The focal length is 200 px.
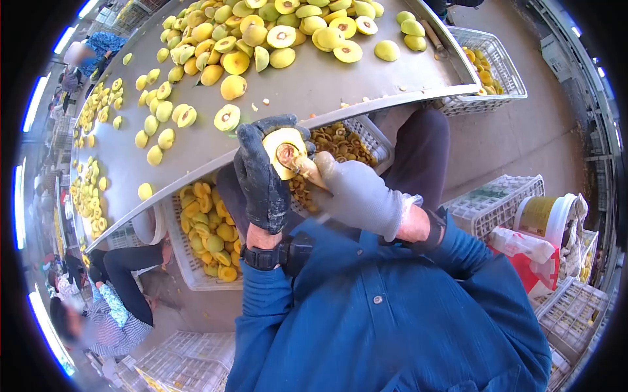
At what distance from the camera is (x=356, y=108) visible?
357mm

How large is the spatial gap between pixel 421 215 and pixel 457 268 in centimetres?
10.9

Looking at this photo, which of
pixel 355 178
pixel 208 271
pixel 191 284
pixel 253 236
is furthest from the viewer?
pixel 208 271

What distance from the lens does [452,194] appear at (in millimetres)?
818

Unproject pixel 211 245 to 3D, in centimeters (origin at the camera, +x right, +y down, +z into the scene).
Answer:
(-39.9, 15.1, 62.6)

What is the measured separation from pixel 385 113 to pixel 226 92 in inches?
16.83

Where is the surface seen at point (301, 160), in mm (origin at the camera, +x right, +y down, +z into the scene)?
(-25, -48, 229)

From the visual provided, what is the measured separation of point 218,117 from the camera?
0.396 meters

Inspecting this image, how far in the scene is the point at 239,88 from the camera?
1.312ft

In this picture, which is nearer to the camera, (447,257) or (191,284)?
(447,257)

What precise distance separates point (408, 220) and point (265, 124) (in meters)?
0.205

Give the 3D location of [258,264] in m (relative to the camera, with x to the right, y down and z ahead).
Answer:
(-0.088, 0.085, 0.255)

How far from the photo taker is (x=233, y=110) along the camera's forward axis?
392 mm

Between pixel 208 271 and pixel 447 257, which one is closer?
pixel 447 257

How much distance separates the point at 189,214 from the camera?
595 millimetres

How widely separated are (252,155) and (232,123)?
0.270 metres

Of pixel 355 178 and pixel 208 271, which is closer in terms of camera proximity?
pixel 355 178

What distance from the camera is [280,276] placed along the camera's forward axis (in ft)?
0.949

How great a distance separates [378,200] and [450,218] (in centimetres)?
12.4

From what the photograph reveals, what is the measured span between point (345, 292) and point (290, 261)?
91mm

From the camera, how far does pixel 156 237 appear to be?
2.106ft

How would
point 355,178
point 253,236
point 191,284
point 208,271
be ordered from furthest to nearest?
point 208,271 → point 191,284 → point 253,236 → point 355,178

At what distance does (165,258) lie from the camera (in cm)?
83.7
